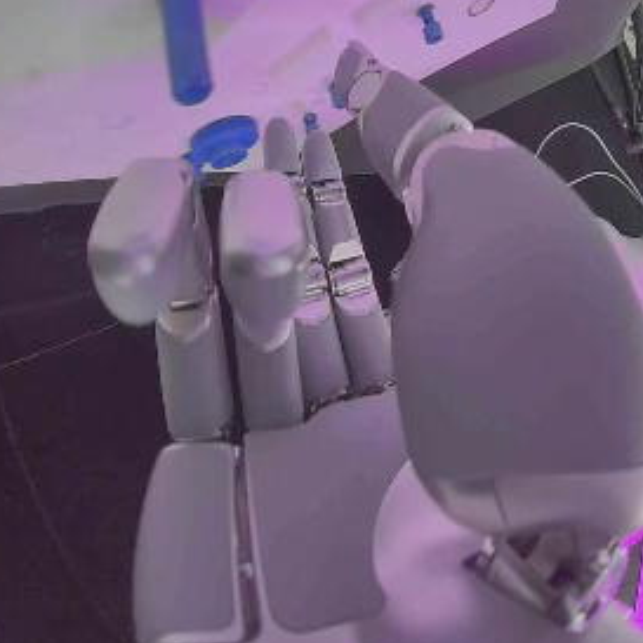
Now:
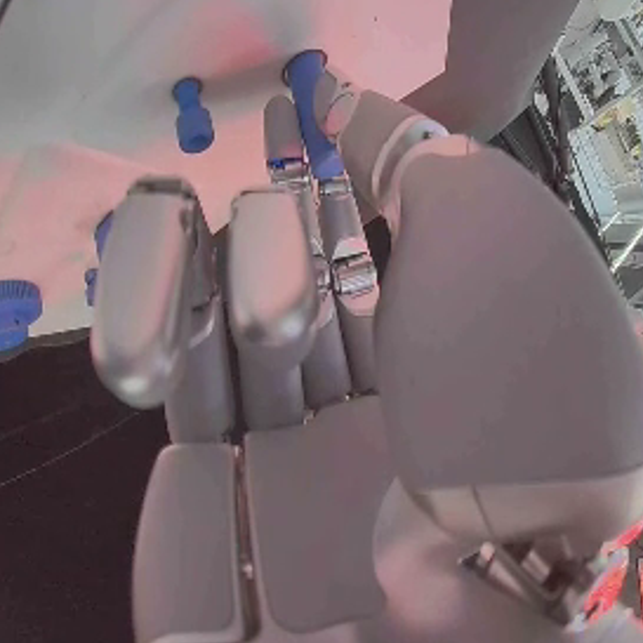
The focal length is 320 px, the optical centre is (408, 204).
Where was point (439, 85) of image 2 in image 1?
[547, 21]
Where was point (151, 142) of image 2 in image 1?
[384, 34]
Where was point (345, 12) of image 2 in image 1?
out of view
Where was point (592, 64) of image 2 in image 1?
out of view
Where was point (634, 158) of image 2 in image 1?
out of view
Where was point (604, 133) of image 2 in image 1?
out of view
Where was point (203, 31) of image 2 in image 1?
out of view
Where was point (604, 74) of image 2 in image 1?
out of view
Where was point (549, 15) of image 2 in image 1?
out of view
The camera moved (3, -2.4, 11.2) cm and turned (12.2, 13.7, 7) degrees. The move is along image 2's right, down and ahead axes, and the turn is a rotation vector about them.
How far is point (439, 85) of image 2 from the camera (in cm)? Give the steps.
Match in image 1: (547, 21)
Lens distortion: too large to triangulate
Depth ~ 26.4 cm
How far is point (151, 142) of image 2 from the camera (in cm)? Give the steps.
Match in image 1: (384, 34)
Lens distortion: too large to triangulate
Depth ~ 11.0 cm
